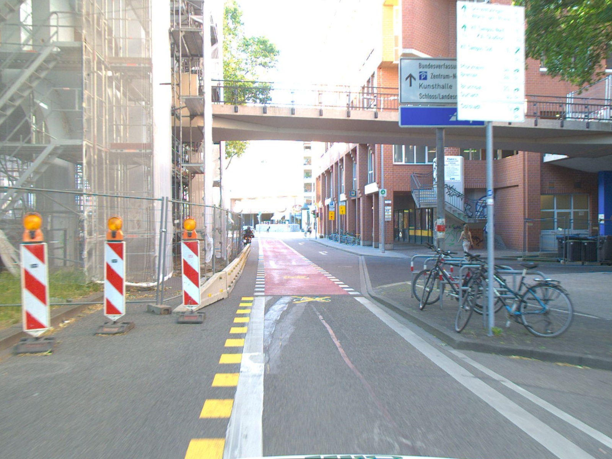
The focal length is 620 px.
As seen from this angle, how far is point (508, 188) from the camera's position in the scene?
118 ft

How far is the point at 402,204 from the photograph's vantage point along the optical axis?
157ft

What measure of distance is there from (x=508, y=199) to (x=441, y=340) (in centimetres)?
2920

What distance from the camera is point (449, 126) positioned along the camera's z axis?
15.2 meters

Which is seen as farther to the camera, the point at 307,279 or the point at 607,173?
the point at 607,173

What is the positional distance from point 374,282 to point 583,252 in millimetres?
14500

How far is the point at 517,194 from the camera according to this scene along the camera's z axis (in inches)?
1364

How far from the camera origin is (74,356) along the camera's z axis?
7551 mm

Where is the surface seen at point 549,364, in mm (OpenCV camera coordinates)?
(2872, 1518, 7221)

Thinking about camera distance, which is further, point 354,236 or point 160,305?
point 354,236

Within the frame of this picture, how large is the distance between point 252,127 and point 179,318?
553 inches

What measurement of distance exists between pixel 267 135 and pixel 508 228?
59.4 feet

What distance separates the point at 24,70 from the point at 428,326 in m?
11.9

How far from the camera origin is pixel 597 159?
28.2 m

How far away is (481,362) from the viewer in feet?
23.9

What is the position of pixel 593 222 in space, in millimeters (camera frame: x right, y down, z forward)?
(15967, -368, 33965)

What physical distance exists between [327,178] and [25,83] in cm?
5635

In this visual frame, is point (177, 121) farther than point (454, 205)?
No

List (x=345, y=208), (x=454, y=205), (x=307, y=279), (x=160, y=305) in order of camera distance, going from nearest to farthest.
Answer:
(x=160, y=305), (x=307, y=279), (x=454, y=205), (x=345, y=208)

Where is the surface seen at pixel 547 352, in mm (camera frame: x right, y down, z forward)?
(2916, 1422, 7404)

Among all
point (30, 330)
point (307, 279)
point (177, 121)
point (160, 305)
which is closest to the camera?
point (30, 330)

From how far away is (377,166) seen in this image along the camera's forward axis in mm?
39682

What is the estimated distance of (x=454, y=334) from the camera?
336 inches
